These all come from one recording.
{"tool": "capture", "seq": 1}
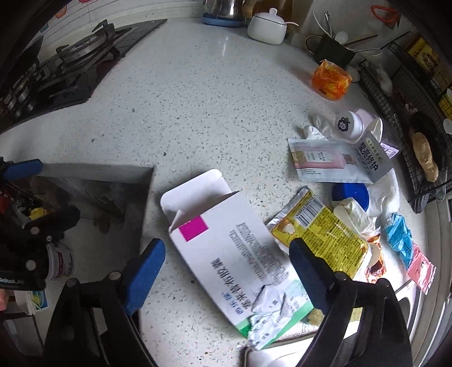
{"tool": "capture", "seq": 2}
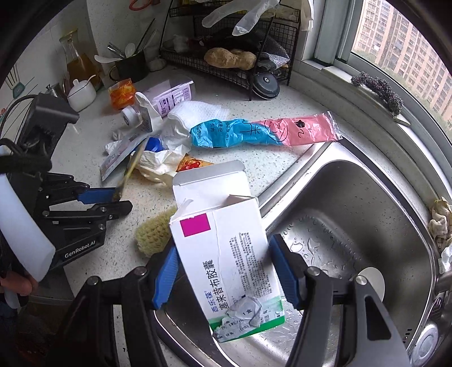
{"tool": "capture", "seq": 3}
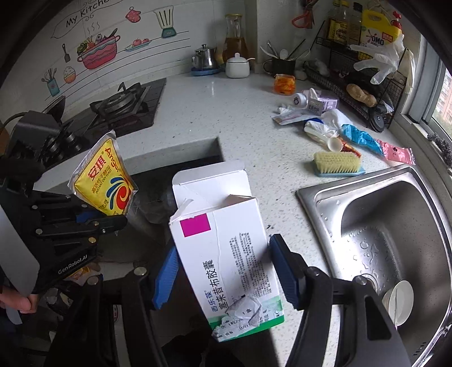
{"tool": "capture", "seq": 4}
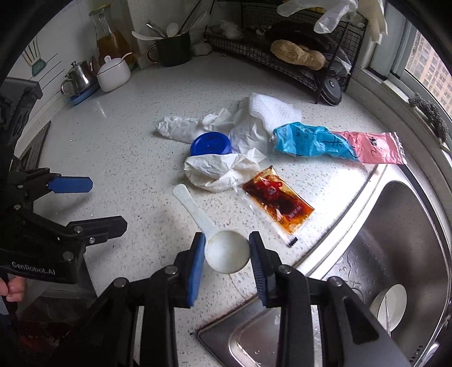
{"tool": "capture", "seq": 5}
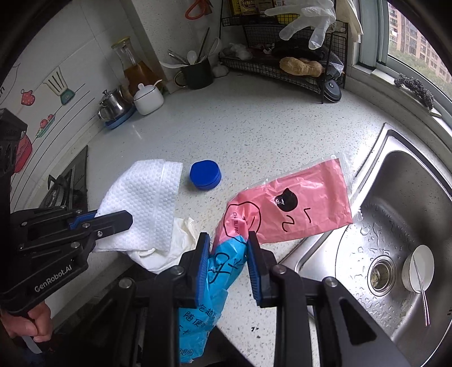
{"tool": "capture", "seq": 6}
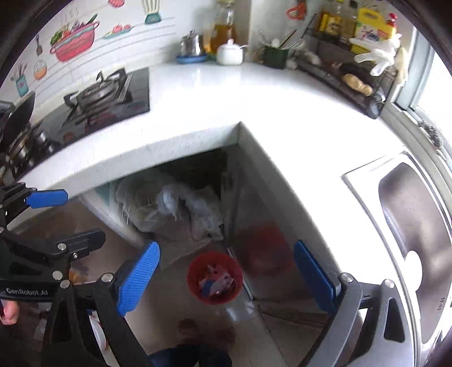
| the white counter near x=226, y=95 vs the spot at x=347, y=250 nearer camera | spot at x=347, y=250 |
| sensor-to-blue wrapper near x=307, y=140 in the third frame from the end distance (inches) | 6.3 |
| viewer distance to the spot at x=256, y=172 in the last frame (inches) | 9.5 |
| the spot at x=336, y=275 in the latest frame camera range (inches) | 2.5 |
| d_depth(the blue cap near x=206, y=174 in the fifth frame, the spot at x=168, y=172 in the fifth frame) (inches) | 3.9 |
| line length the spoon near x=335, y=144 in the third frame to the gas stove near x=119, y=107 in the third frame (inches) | 22.1 |
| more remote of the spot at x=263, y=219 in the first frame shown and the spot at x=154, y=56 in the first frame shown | spot at x=154, y=56 in the first frame shown |
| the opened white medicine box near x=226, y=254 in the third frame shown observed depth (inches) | 3.7 |
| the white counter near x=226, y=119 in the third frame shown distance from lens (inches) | 12.9 |
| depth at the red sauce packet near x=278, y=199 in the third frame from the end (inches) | 6.1 |
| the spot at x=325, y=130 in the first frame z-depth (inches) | 6.6 |
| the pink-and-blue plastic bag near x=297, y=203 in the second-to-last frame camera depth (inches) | 3.8 |
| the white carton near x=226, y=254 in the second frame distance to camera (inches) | 3.7 |
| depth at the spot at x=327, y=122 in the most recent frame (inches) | 10.4 |
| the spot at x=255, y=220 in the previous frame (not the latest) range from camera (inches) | 4.0 |
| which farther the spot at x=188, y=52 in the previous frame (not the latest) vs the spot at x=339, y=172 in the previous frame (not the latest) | spot at x=188, y=52 in the previous frame (not the latest) |
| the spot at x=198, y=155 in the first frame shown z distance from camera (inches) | 5.5 |
